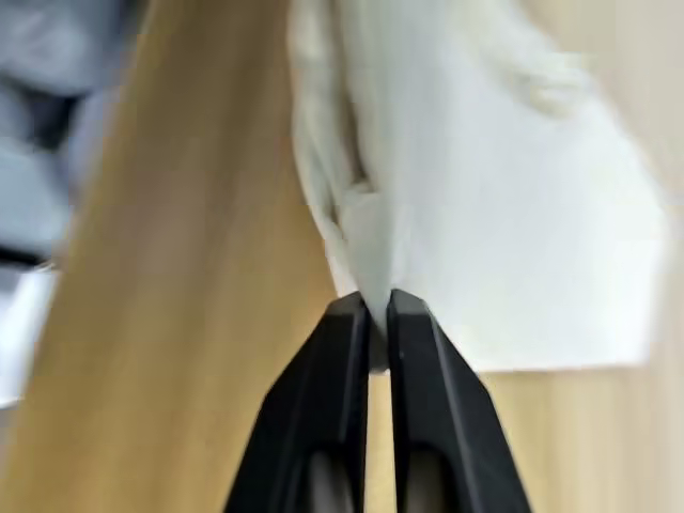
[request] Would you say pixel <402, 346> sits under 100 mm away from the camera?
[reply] Yes
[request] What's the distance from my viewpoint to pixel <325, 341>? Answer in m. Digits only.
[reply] 0.071
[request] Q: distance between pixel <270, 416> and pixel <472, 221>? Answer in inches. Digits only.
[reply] 6.1
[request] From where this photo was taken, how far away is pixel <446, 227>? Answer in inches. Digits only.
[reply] 6.6
